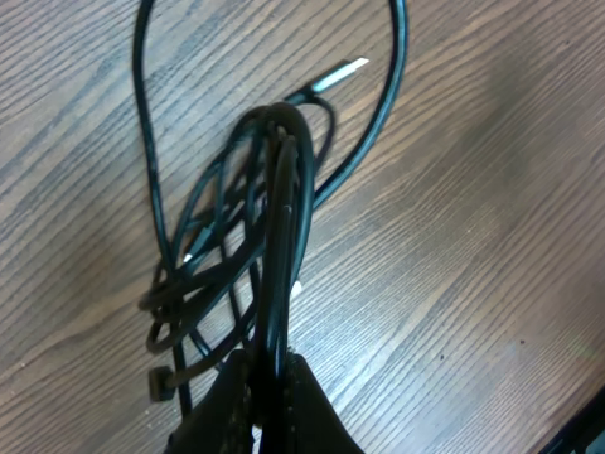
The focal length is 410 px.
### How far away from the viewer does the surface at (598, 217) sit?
Approximately 39.0 centimeters.

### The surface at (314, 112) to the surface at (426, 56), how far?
Approximately 10.1 centimeters.

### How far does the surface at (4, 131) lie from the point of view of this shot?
Approximately 23.7 centimeters.

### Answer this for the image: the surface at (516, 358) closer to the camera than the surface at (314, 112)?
No.

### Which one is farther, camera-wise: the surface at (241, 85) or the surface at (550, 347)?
The surface at (550, 347).

